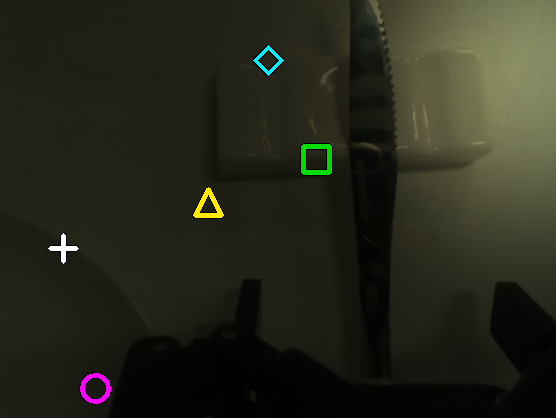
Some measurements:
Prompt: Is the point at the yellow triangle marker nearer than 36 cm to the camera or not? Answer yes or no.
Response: yes

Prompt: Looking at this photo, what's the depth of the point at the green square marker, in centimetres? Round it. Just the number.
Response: 20

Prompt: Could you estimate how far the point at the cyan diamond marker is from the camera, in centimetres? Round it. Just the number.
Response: 21

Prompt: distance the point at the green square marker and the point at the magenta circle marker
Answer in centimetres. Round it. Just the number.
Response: 12

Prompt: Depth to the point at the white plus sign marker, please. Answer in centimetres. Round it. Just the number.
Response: 19

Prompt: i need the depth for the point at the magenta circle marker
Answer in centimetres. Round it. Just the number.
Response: 20

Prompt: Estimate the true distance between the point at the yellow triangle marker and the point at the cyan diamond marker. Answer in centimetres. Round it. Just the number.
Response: 6

